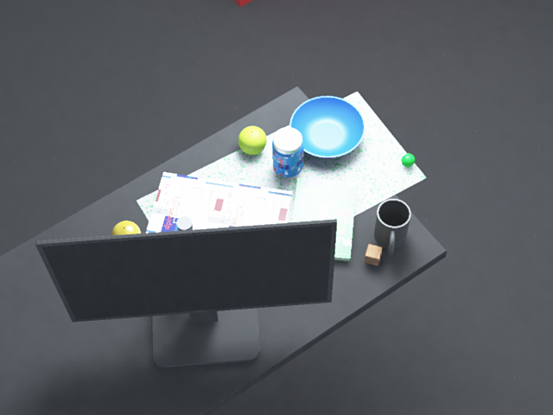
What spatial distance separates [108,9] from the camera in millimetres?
3532

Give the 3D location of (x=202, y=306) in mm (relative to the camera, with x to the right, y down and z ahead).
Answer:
(-146, 195, 1904)

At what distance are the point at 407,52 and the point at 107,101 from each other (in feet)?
3.481

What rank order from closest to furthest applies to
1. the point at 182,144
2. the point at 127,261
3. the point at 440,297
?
the point at 127,261 → the point at 440,297 → the point at 182,144

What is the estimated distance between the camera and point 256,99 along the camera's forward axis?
3.310 meters

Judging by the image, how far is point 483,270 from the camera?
9.715ft

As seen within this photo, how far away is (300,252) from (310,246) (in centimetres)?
2.7

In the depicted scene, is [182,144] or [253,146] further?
[182,144]

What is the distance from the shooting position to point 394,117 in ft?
10.705

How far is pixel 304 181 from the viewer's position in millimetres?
2158

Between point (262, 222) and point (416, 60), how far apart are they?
1.474m

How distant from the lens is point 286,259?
69.39 inches

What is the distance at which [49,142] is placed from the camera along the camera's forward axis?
10.610 ft

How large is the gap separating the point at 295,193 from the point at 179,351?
0.443 meters

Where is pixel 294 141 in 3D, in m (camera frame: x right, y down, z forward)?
(0.039, -0.144, 2.104)

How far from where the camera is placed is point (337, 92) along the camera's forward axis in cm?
332.0

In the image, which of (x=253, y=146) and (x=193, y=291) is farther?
(x=253, y=146)
